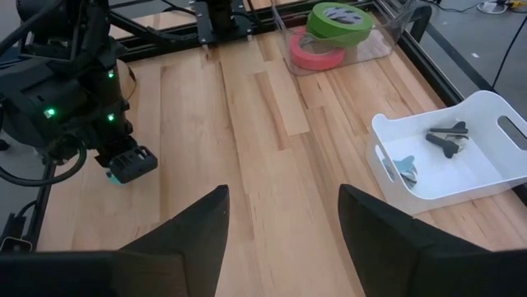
From the wrist camera, does the white bin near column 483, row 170 show up left or right of the gripper? Reply in plain English. I'm going with right.
Quick check: fingertips to the white bin, along the approach axis, how far (mm)? Reply in plain English. 275 mm more.
